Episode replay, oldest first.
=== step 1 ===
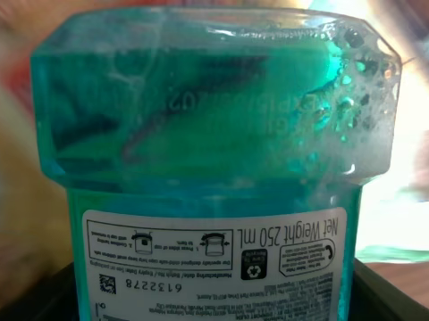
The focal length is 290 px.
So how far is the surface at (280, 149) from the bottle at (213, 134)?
It comes to 0.5 inches.

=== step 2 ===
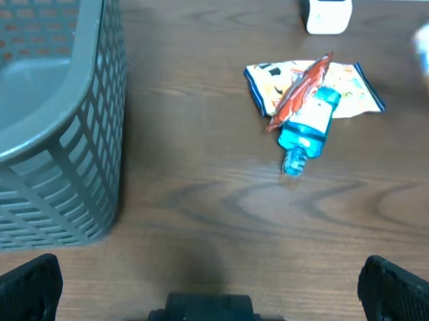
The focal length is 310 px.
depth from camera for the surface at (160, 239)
The depth is 16.4 inches.

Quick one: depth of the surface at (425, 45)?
Looks like 15.5 inches.

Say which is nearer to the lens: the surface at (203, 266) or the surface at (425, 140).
Should be the surface at (203, 266).

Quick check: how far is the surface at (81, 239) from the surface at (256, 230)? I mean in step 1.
My estimate is 1.5 inches.

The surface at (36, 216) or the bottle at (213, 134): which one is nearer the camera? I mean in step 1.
The bottle at (213, 134) is the nearer one.

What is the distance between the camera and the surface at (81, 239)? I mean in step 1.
About 2.5 inches.

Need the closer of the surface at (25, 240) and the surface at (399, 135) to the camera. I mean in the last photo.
Closer: the surface at (25, 240)

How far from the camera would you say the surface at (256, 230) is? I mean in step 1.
Its depth is about 2.3 inches.

